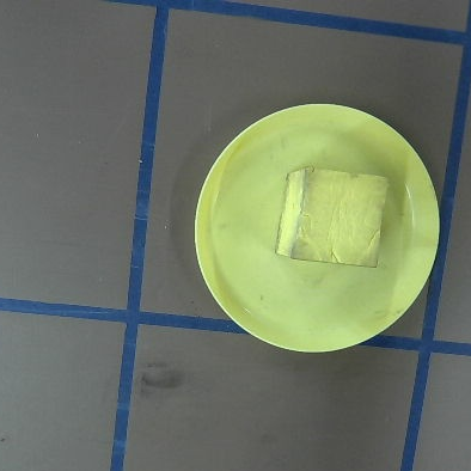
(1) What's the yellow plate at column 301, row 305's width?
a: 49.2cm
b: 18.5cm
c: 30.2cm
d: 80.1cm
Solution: b
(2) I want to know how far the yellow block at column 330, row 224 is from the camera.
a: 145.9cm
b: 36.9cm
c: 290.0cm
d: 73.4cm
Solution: b
